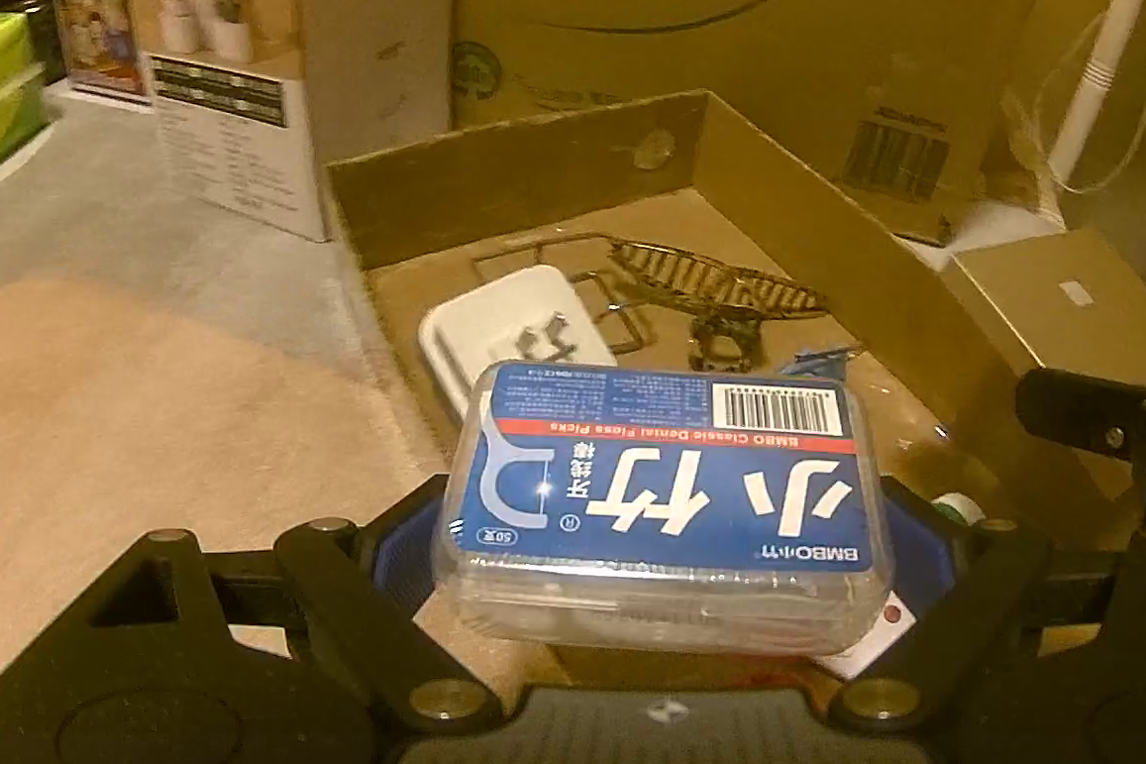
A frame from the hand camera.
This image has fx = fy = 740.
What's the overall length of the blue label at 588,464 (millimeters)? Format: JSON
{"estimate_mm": 69}
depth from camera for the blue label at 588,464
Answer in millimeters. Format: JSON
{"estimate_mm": 127}
